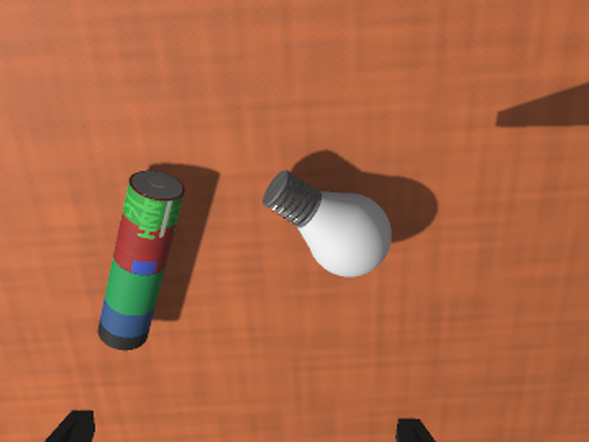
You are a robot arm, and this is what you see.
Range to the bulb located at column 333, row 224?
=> about 20.8 cm
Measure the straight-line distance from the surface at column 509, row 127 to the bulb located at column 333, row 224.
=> about 6.6 cm
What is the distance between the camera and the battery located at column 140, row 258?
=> about 21.7 cm
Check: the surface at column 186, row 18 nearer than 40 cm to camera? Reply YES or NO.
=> YES
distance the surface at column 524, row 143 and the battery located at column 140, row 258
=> about 13.2 cm
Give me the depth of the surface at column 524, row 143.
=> about 22.0 cm
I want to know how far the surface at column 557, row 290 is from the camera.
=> about 25.4 cm
